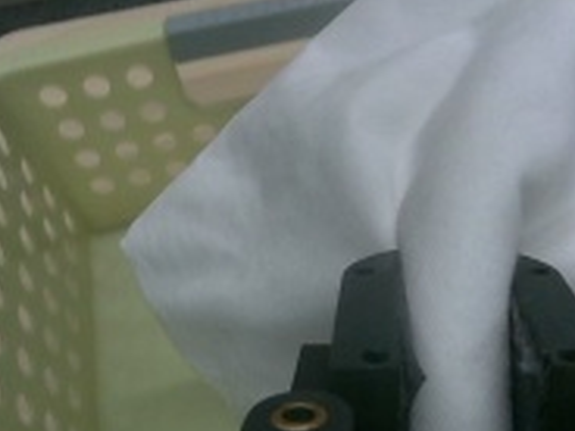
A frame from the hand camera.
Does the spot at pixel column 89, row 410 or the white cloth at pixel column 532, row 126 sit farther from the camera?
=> In this photo, of the spot at pixel column 89, row 410 and the white cloth at pixel column 532, row 126, the more distant one is the spot at pixel column 89, row 410.
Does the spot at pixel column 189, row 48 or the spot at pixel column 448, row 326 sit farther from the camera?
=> In this photo, of the spot at pixel column 189, row 48 and the spot at pixel column 448, row 326, the more distant one is the spot at pixel column 189, row 48.
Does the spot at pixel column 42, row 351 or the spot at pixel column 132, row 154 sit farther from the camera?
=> In this photo, of the spot at pixel column 42, row 351 and the spot at pixel column 132, row 154, the more distant one is the spot at pixel column 132, row 154.
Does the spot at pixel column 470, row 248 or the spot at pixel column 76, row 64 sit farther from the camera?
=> In this photo, of the spot at pixel column 470, row 248 and the spot at pixel column 76, row 64, the more distant one is the spot at pixel column 76, row 64.
